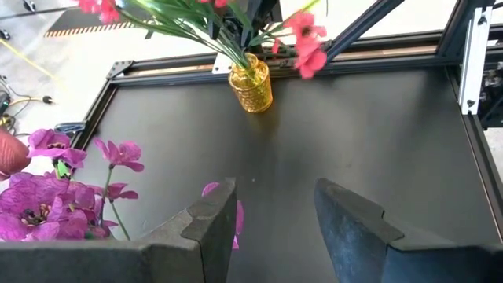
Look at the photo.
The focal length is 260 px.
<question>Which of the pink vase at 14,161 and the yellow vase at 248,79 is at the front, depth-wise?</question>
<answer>The pink vase</answer>
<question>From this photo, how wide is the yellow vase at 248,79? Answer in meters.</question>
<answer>0.069 meters</answer>
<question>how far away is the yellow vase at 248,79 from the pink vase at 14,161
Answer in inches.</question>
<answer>13.1 inches</answer>
